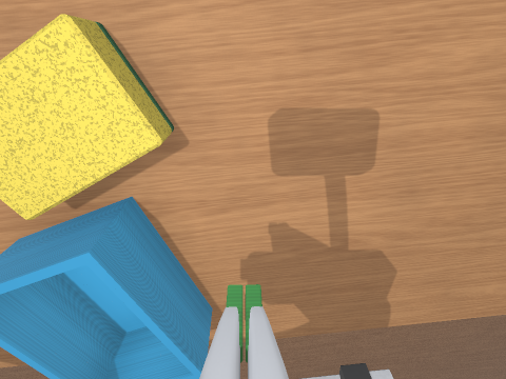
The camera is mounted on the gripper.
Prompt: The bin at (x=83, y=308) - right of the hand or not? Reply YES or NO.
Response: NO

Prompt: How far is it from the fingertips to the sponge?
Response: 13.6 centimetres

Prompt: Say the move that gets the fingers lined up with point (x=200, y=50).
Response: 2.5 centimetres to the left / 9.8 centimetres up

Prompt: Estimate how much forward motion is left before the fingertips come level with the bin.
Response: 7.9 centimetres

